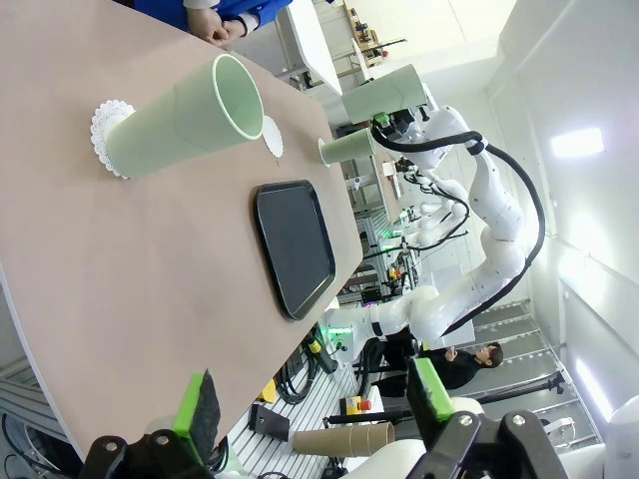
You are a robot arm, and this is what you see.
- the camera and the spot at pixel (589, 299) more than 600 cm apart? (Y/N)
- N
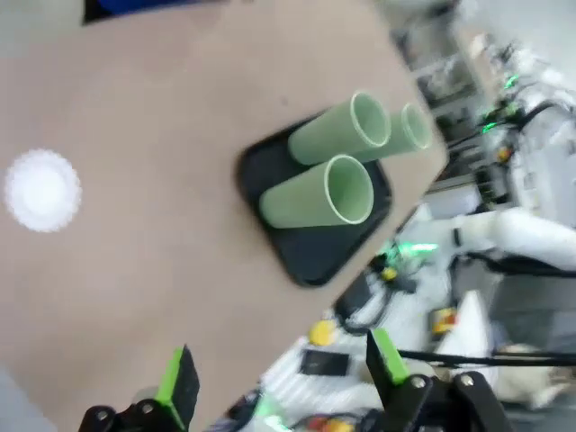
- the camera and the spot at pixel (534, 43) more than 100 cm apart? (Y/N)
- Y
